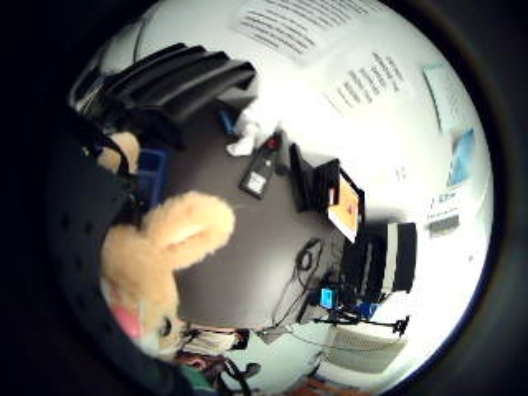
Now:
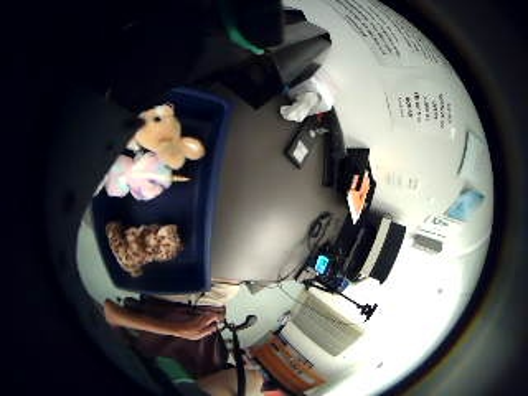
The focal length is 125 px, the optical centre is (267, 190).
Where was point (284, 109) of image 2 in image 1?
[231, 147]
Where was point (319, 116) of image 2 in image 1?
[269, 143]
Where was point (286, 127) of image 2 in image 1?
[237, 164]
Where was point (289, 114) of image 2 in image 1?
[236, 150]
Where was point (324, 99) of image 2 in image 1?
[263, 126]
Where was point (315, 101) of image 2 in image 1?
[256, 130]
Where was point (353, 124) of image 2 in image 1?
[308, 144]
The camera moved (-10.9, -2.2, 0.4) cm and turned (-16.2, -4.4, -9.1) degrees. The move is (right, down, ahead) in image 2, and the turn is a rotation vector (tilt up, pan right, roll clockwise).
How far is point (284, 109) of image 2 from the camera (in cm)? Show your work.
Match in image 1: (231, 147)
Lens distortion: too large to triangulate
Depth: about 33.0 cm
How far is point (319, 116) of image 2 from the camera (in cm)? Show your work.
Match in image 1: (269, 143)
Lens distortion: too large to triangulate
Depth: about 40.0 cm
